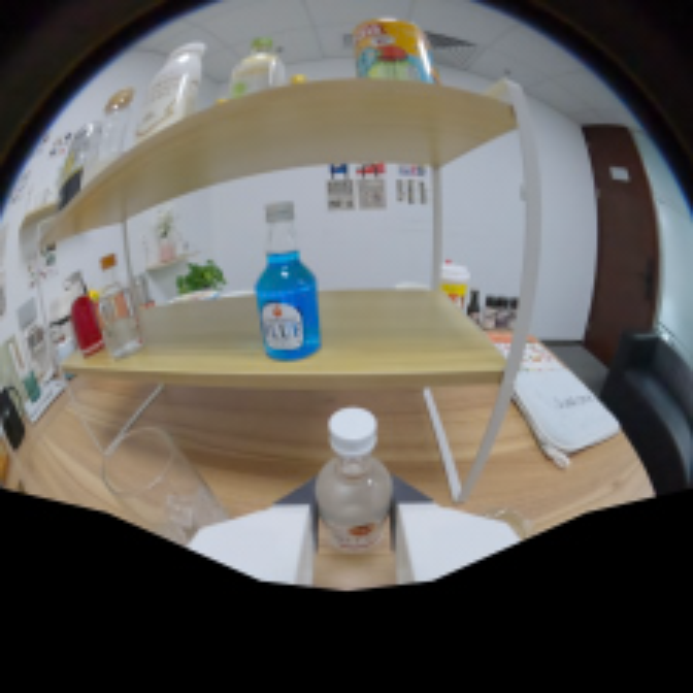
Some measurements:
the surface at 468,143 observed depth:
14.9 cm
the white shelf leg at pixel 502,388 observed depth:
15.2 cm
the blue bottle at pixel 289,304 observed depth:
15.5 cm
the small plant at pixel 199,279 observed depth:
126.5 cm
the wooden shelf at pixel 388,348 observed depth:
18.5 cm
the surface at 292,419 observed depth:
35.7 cm
